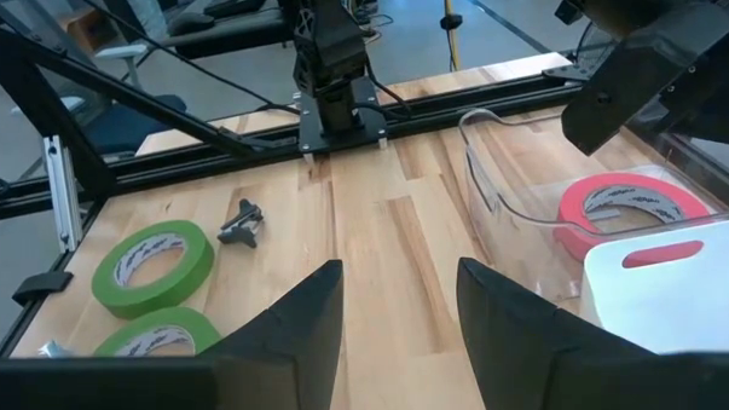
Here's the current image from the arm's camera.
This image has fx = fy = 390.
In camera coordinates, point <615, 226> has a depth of 38.0 cm.
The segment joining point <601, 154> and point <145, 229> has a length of 55.1 cm.
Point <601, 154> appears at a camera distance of 46.9 cm.
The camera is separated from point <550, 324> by 6.8 cm.
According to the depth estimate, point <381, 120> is 56.2 cm from the camera.
